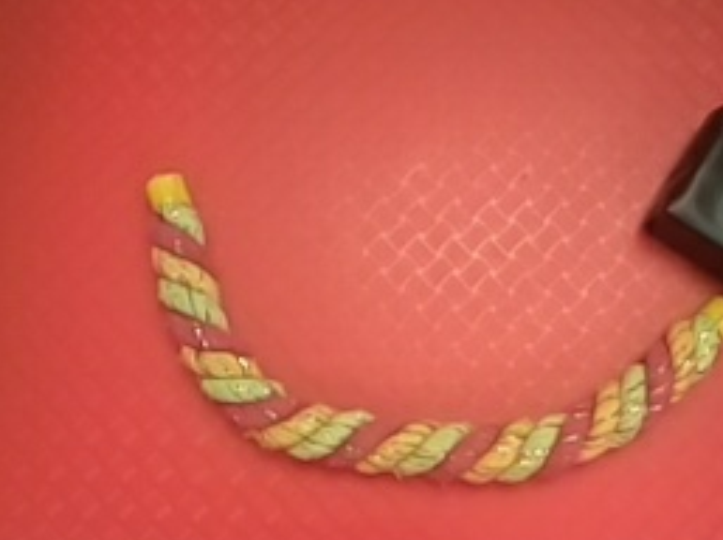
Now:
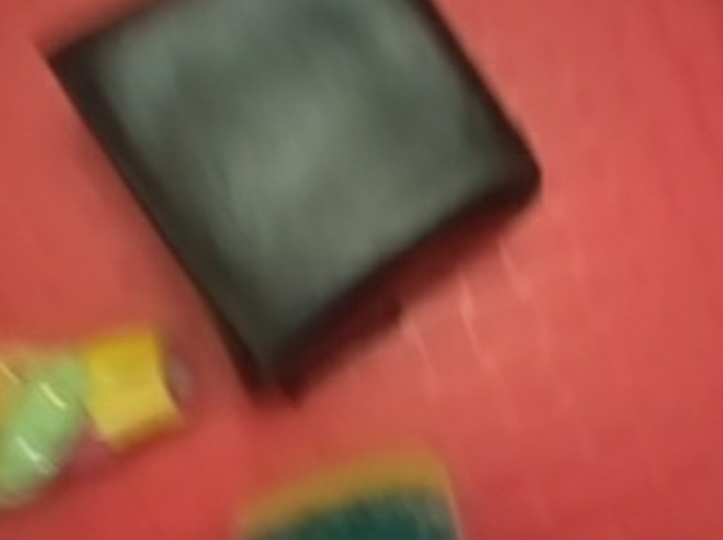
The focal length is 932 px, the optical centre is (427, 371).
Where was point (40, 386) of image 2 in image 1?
[699, 328]
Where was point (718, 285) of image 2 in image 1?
out of view
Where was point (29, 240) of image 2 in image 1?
[642, 290]
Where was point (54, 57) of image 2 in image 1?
[665, 213]
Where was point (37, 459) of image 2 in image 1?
[711, 355]
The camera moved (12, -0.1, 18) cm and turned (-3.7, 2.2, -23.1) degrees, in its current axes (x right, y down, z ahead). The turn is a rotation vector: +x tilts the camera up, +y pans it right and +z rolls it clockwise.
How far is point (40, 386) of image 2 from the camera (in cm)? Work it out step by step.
Match in image 1: (699, 328)
Lens distortion: small
Corrected for the turn = (699, 328) rotated by (3.7, -2.2, 23.1) degrees = (669, 372)
Parallax in x = 669 - 40 = 629 px
Pixels from centre = 669 - 427 = 242 px
Depth = (focal length * move right - pixels from centre * move ahead) / parallax = (932 * 12 - 242 * 18) / 629 = (11184 - 4356) / 629 = 6828 / 629 = 10.9 cm
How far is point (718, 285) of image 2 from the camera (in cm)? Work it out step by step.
Match in image 1: out of view, so can't triangulate
Estimated depth ≈ 13.1 cm
